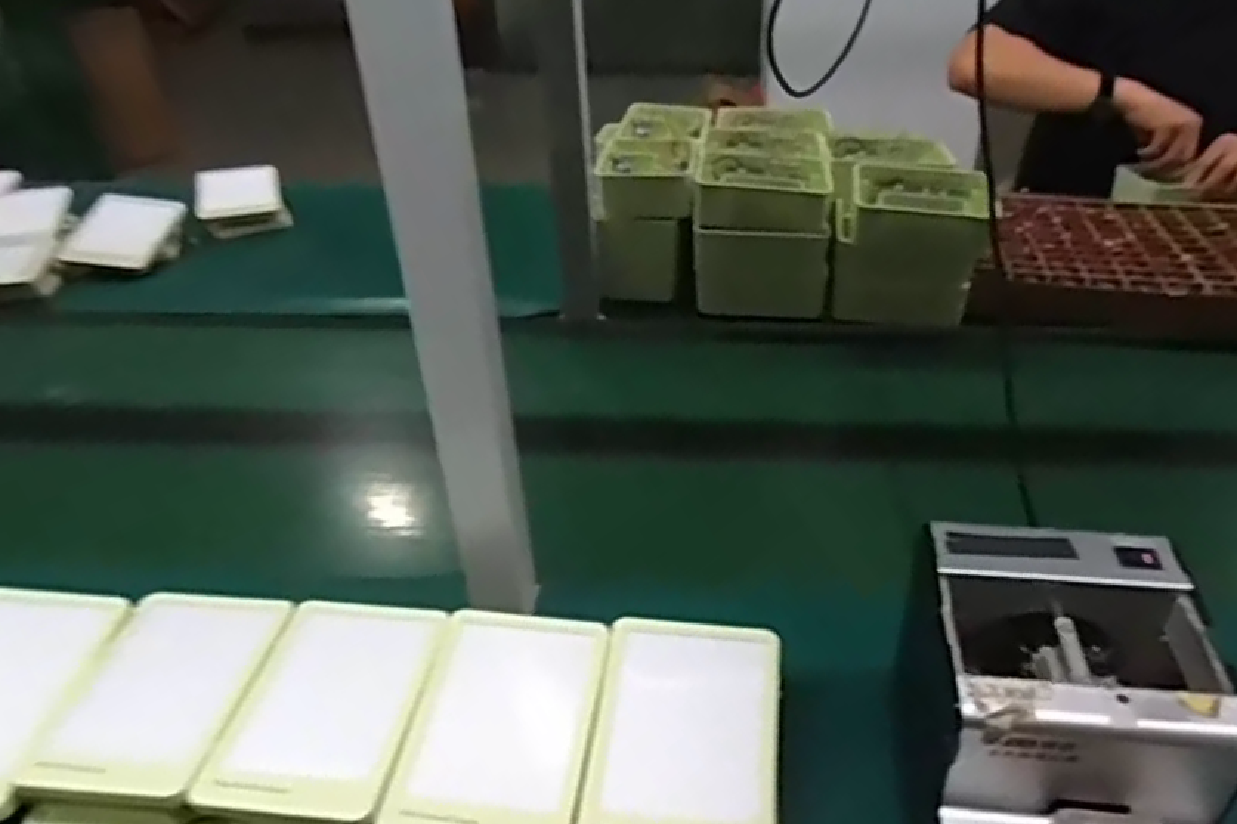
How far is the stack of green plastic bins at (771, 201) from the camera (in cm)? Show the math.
Edges: (768, 108), (759, 318)
Physical span ≈ 25.2 cm
Span in the image = √((768 - 759)² + (318 - 108)²) = 210 px
Focal length ≈ 900 px
Depth = focal length · physical span / span in the image = 900 · 25.2 / 210 = 108.0 cm
